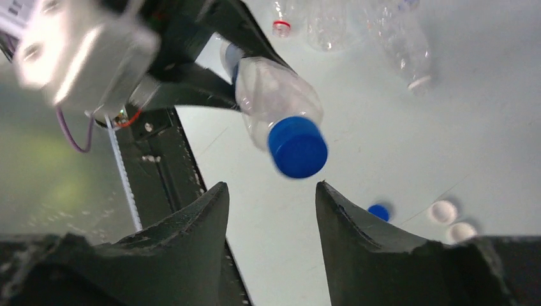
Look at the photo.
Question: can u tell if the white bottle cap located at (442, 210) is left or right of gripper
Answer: right

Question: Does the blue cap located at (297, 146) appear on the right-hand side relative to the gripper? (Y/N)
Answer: Y.

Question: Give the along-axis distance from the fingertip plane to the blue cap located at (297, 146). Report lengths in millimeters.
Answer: Approx. 9 mm.

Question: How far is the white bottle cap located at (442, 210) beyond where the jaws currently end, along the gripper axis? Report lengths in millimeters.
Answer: 94 mm from the fingertips.

